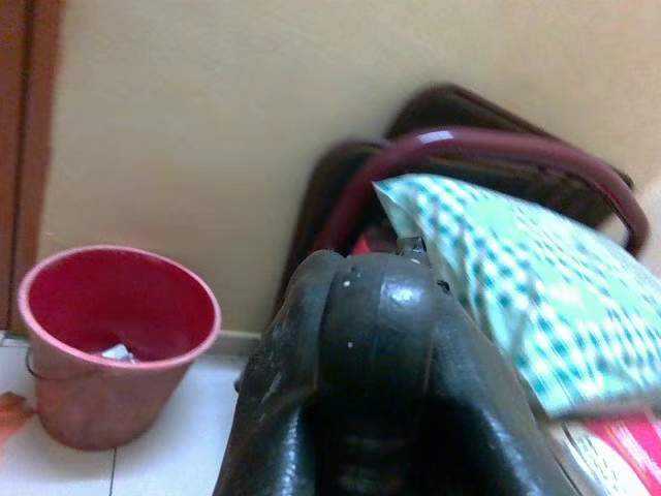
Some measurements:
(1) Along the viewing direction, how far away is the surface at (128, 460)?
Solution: 75.9cm
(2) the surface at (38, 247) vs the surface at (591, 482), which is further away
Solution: The surface at (38, 247)
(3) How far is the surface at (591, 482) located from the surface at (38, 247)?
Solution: 89.1cm
